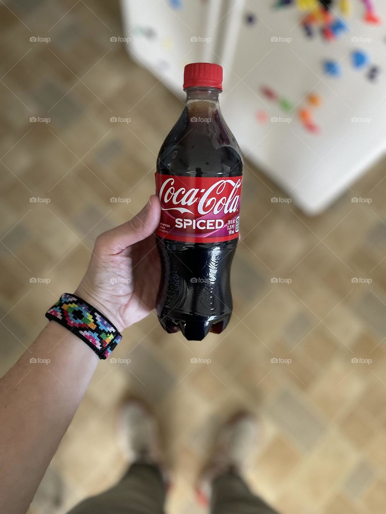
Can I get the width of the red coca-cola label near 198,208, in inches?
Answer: About 2.5 inches.
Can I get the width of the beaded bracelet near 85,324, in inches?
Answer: About 1.2 inches.
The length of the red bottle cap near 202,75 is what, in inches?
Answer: About 1.2 inches.
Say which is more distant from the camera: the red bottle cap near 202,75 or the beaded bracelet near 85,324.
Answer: The beaded bracelet.
